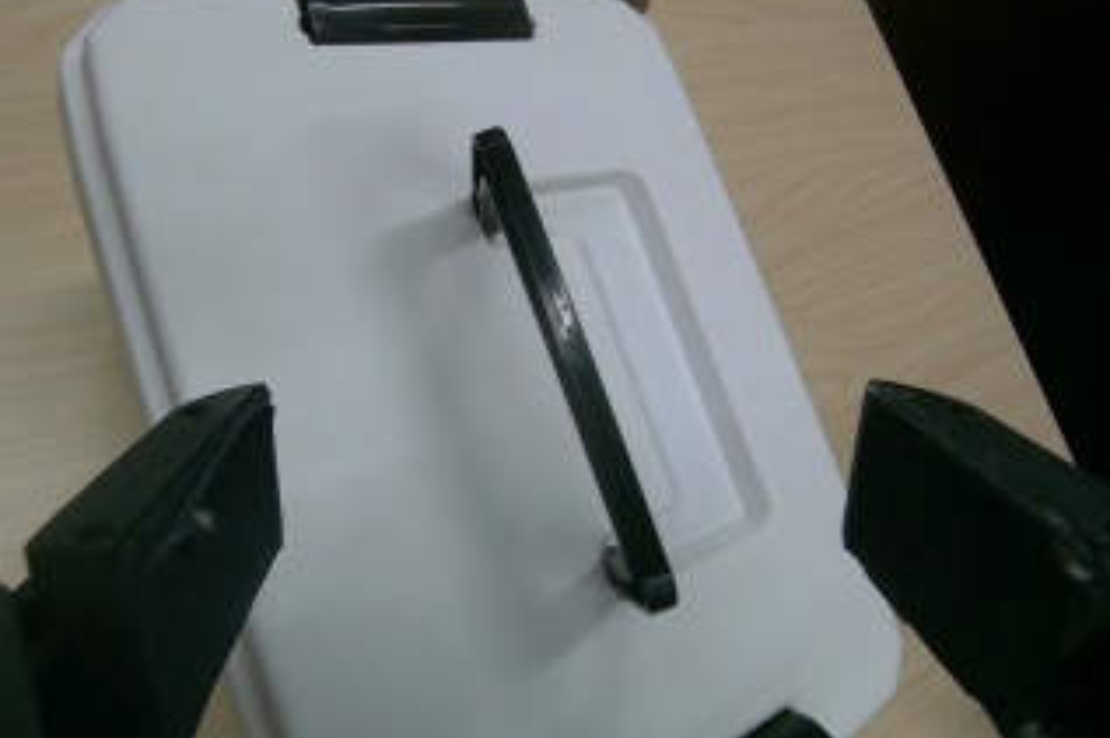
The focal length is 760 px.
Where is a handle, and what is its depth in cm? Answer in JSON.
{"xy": [635, 564], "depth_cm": 15.3}
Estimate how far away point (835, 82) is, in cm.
53.0
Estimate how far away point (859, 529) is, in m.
0.095
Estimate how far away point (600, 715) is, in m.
0.173
